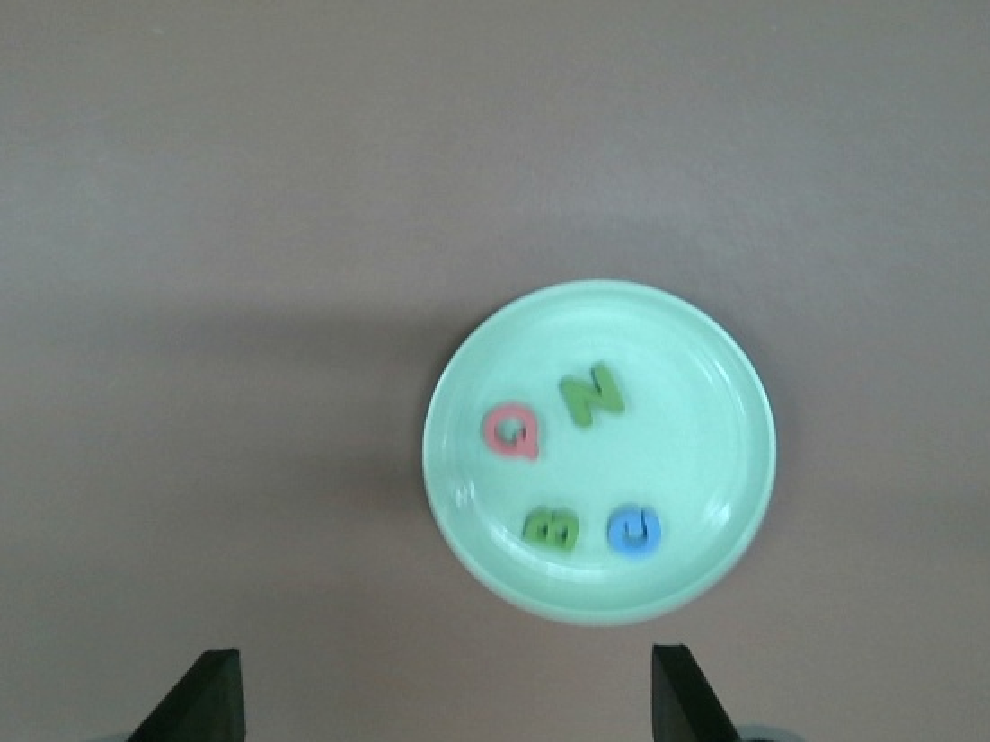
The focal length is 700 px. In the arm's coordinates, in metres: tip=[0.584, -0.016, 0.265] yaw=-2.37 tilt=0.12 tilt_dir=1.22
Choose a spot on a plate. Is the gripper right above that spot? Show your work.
Plate: at (599, 448)
Spot straight below the gripper: (516, 434)
Error right in the picture ≈ 0.049 m
Error up in the picture ≈ -0.009 m
Picture right, in the arm's axes = (cos(yaw), sin(yaw)) = (cos(-2.37), sin(-2.37)) = (-0.717, -0.697)
Picture up, in the arm's axes = (-sin(yaw), cos(yaw)) = (0.697, -0.717)
Move = error right × picture right + error up × picture up = 0.049 × (-0.717, -0.697) + (-0.009) × (0.697, -0.717) = (-0.041, -0.028) m
Goal = tip + move = (0.584, -0.016) + (-0.041, -0.028) = (0.543, -0.044) m
Distance to move = √((-0.041)² + (-0.028)²) = 0.050 m
Lined up (within 0.02 m)? 0.050 ≥ 0.02, so no
